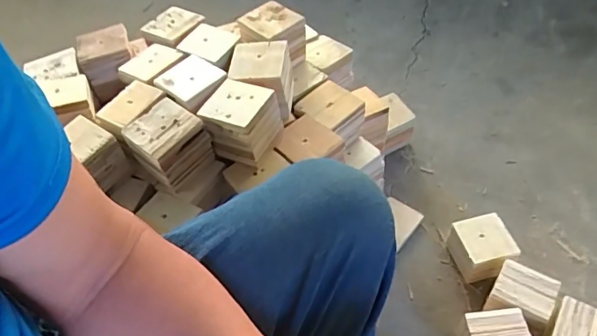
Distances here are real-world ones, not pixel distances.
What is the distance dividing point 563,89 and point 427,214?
0.670 meters

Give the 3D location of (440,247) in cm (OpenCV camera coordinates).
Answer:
(28.7, 15.9, 95.0)

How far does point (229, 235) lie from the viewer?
427 mm

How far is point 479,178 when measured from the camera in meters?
1.090

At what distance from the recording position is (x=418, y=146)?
1.179 meters

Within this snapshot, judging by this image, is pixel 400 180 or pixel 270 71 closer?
pixel 270 71

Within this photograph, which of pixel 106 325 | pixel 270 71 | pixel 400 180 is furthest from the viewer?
pixel 400 180

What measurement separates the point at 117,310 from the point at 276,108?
0.487m

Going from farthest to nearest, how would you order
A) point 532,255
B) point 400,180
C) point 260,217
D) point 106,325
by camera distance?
point 400,180 > point 532,255 > point 260,217 > point 106,325

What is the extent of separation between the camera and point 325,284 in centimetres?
42.2

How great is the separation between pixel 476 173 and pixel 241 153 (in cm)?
61.9

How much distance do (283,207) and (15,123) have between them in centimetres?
23.6

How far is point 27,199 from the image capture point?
0.855 feet

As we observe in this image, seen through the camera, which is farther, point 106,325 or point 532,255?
point 532,255

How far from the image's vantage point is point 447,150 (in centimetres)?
117.5

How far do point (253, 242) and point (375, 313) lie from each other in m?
0.163

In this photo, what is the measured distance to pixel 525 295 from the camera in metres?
0.788

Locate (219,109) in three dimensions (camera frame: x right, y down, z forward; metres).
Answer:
(-0.118, -0.087, 0.703)

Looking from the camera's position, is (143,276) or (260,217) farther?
(260,217)

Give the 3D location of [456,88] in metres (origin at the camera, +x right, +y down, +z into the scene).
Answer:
(0.447, -0.224, 1.335)

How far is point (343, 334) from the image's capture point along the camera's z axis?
1.475 ft

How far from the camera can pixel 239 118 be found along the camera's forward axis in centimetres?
68.7

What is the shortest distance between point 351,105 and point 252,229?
1.564 feet
